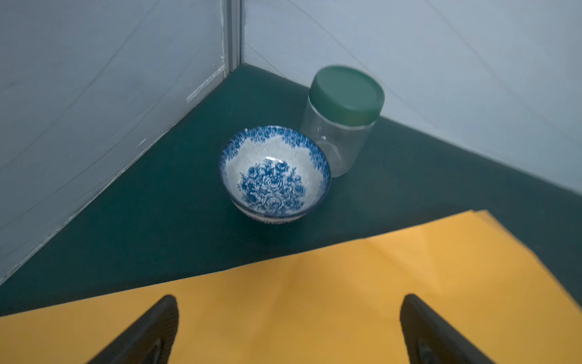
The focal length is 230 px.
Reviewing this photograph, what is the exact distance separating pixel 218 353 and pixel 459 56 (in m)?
0.467

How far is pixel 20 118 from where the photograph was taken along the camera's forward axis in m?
0.193

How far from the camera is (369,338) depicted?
0.213m

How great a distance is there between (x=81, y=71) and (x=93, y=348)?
0.765 feet

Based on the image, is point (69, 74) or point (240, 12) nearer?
point (69, 74)

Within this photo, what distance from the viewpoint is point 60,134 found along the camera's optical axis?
0.735 feet

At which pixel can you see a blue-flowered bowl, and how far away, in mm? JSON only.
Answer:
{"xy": [275, 173], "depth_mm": 276}

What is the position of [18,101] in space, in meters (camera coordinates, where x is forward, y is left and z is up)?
(0.189, 0.226, 0.063)

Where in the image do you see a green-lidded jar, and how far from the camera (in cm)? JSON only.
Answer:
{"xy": [342, 120], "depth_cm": 22.6}

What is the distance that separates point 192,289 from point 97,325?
0.237 ft

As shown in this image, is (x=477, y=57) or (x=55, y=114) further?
(x=477, y=57)

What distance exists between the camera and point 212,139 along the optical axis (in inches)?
12.76

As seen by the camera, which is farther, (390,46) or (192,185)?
(390,46)

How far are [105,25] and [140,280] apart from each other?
238 millimetres

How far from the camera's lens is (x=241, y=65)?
453 millimetres

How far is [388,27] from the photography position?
1.149ft

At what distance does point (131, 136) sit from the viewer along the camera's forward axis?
0.305 metres

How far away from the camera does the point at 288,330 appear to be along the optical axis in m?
0.205

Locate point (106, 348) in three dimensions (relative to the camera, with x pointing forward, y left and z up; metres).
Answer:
(0.068, 0.054, -0.045)
